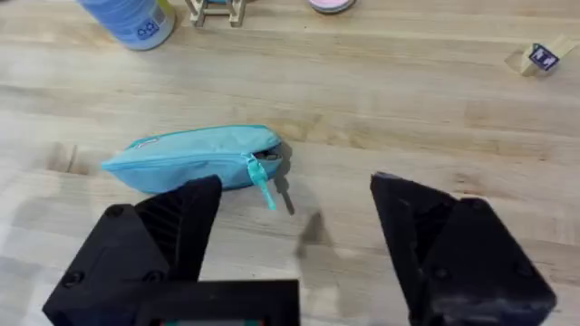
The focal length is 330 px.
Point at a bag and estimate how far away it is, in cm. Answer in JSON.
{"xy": [195, 158], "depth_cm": 38.7}
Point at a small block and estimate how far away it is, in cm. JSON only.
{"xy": [539, 57], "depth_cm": 41.1}
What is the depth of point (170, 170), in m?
0.398
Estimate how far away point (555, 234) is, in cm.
39.3
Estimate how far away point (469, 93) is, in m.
0.457
